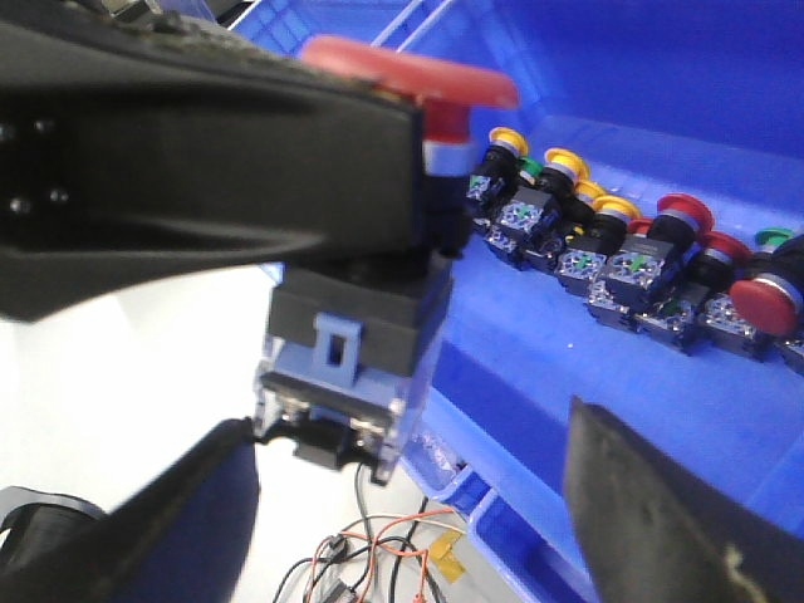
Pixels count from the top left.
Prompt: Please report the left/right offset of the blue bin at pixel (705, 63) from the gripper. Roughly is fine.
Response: 8 inches right, roughly.

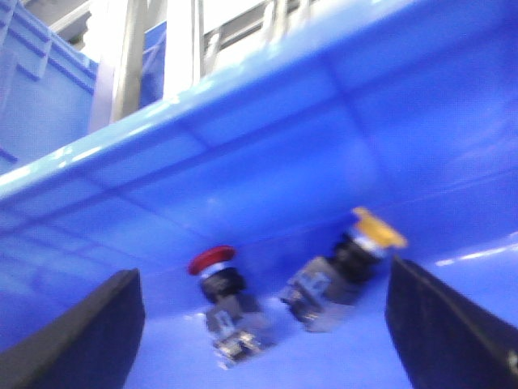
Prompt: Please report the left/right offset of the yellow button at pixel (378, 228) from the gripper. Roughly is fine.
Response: 3 inches right, roughly.

